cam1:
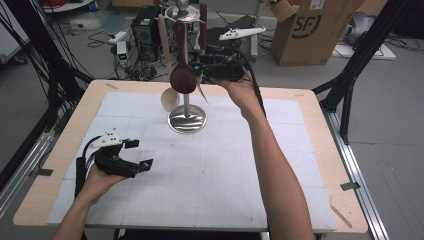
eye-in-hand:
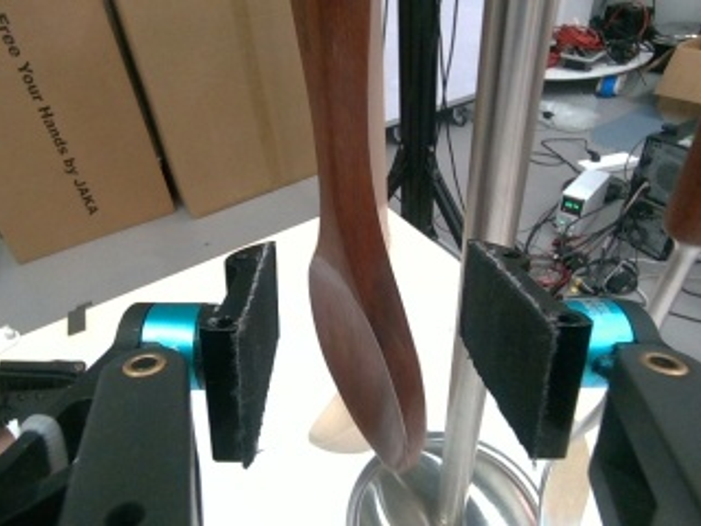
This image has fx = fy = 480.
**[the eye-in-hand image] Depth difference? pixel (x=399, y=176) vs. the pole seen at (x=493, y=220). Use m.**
1.34 m

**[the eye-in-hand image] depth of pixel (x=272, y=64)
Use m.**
1.76 m

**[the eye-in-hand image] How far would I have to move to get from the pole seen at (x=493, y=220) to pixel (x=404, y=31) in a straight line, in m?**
1.26 m

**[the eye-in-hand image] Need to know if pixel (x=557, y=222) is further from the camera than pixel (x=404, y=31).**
yes

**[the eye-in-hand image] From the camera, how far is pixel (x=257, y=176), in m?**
1.96 m

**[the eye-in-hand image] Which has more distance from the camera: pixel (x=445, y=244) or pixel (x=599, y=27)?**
pixel (x=599, y=27)

